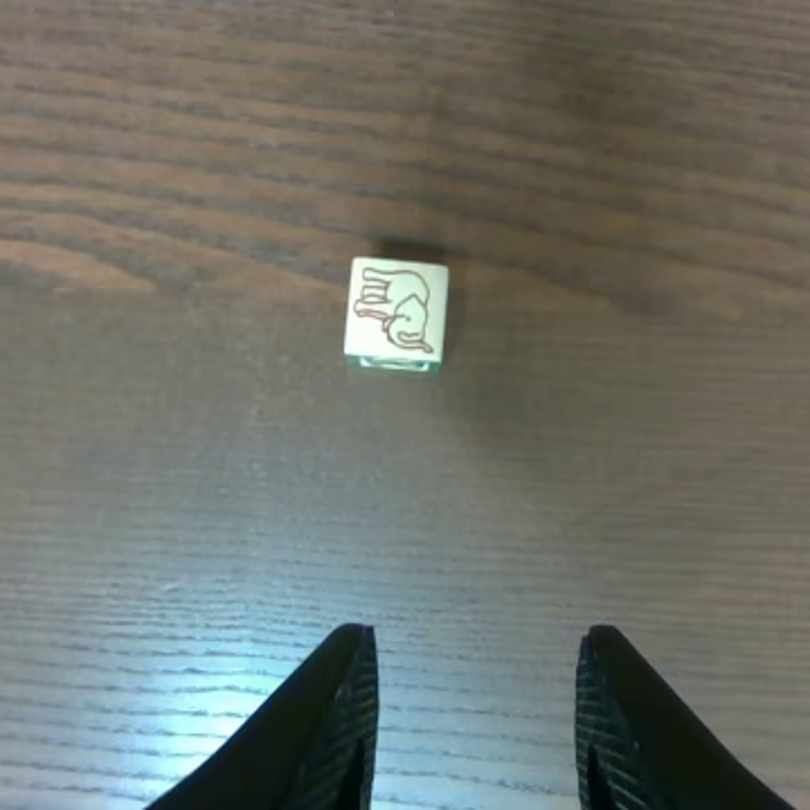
Q: how far are the fingertips from the block at (399,289) in cm?
14.8 cm.
